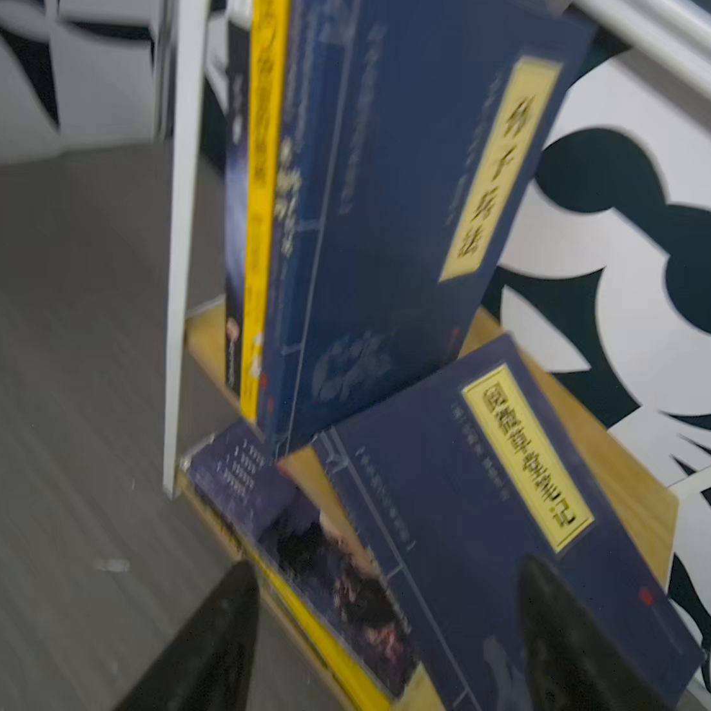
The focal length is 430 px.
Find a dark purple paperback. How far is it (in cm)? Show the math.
Pixel: (238, 478)
Opposite edges: (209, 443), (412, 671)
Apparent size = √((412 - 209)² + (671 - 443)²) = 305 px
Physical size ≈ 20.3 cm
Distance from the camera = focal length × physical size / apparent size = 430 × 20.3 / 305 = 28.6 cm
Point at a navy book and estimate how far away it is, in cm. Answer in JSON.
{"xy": [461, 478], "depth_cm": 22.7}
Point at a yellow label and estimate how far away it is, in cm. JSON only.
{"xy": [505, 416], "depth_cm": 25.2}
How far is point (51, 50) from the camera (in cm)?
50.7
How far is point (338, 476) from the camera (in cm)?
20.0
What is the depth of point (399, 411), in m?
0.226
